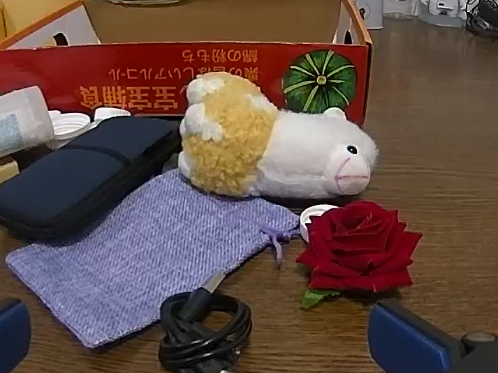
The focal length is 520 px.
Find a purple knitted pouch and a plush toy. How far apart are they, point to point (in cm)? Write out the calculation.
Purple knitted pouch: at (170, 236), depth: about 28.9 cm
Plush toy: at (244, 148), depth: about 28.8 cm
Gap in the image plane: about 6.4 cm
Depth gap = 28.9 - 28.8 = 0.1 cm
Straight-line distance = sqrt(gap in the image plane^2 + depth gap^2) = sqrt(6.4^2 + 0.1^2) = 6.4 cm
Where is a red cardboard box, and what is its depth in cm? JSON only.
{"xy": [128, 54], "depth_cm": 40.4}
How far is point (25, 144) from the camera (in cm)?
35.5
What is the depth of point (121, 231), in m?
0.293
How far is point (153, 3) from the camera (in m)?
0.602
